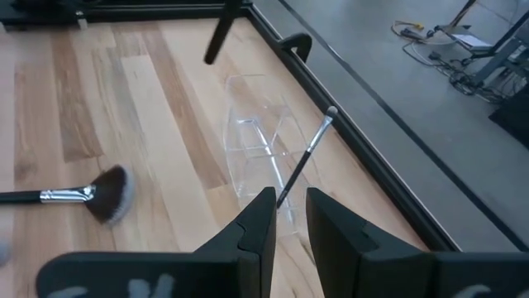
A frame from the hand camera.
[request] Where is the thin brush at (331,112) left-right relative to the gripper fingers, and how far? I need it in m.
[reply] right: 0.055 m
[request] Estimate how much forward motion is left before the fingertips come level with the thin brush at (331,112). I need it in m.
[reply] 0.165 m
